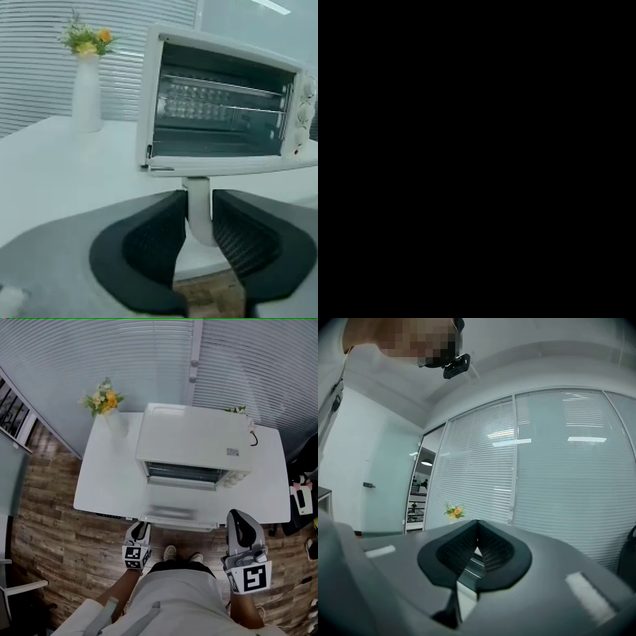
Estimate how far from the lens the handle at (197, 202) is. I need it in centimetres. Reply in plain English.
The camera is 11.1 centimetres from the handle at (197, 202).
The door at (249, 161) is how far from the camera in centimetres? Reply in plain English.
33.9 centimetres.
At what distance from the camera does pixel (78, 99) appear in centimetres? Reply in plain English.
About 47.3 centimetres from the camera.
Give me the depth of pixel (45, 74). I need it in centimetres. Reply in plain English.
About 59.7 centimetres.
